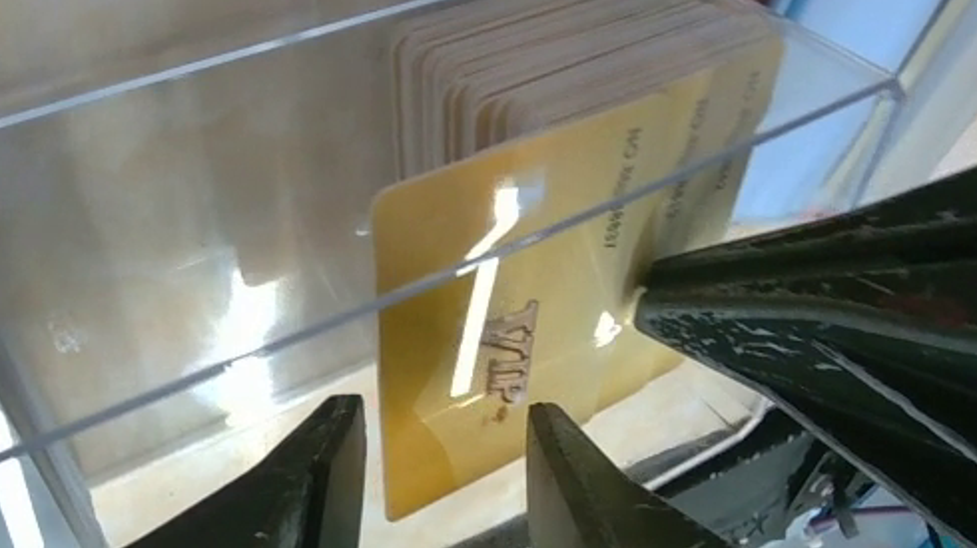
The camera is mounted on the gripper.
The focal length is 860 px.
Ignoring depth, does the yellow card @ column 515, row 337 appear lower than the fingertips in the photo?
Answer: no
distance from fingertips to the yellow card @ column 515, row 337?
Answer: about 22 mm
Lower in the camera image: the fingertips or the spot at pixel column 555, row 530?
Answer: the spot at pixel column 555, row 530
